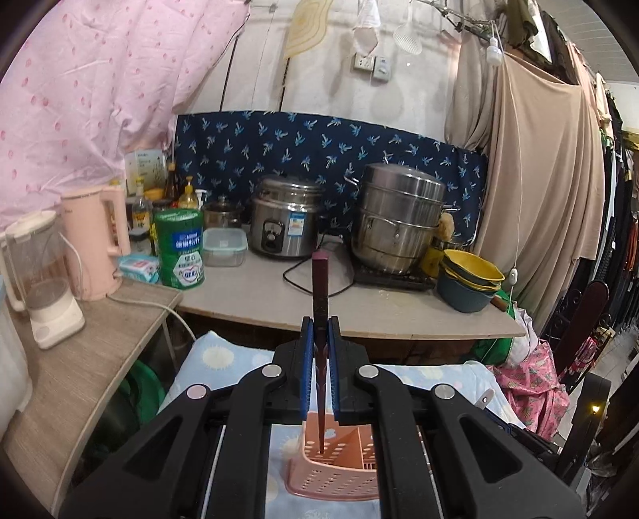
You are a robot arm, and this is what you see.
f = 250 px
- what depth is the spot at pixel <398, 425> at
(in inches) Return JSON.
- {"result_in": 2.0}
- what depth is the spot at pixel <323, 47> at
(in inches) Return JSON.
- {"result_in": 32.4}
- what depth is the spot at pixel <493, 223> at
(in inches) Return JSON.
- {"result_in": 35.8}
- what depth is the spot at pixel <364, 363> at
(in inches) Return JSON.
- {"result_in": 3.4}
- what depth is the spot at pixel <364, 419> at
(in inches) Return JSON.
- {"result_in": 2.5}
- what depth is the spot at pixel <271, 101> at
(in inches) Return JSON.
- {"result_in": 36.4}
